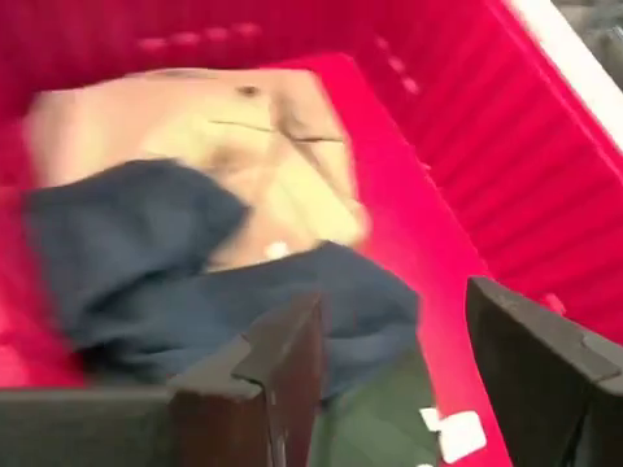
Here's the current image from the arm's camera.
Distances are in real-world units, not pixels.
I'm wondering how far the point at (447, 273) is from the point at (617, 370). Answer: It's about 0.415 m.
The point at (261, 60) nearer to the lens than the point at (26, 170)? Answer: nope
Estimate how far the point at (547, 289) lies from the point at (66, 339) in the physical scene. Answer: ~0.409 m
